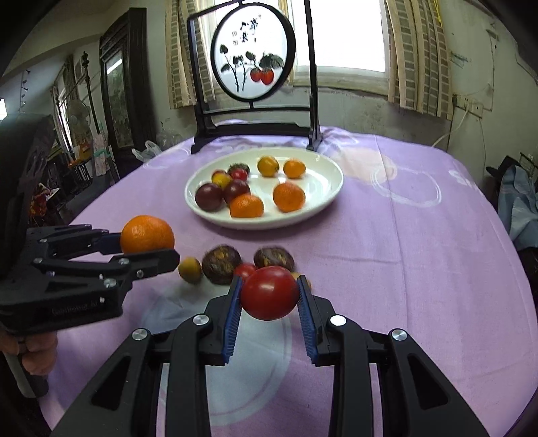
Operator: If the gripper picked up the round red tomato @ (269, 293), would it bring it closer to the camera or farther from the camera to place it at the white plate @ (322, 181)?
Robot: Farther.
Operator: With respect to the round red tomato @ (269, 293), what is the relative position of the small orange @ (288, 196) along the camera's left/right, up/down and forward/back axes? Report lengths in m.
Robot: Right: 0.024 metres, up: 0.074 metres and forward: 0.165 metres.
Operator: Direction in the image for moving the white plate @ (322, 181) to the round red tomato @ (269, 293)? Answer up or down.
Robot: Down.
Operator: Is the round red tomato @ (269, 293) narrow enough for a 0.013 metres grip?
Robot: Nope.
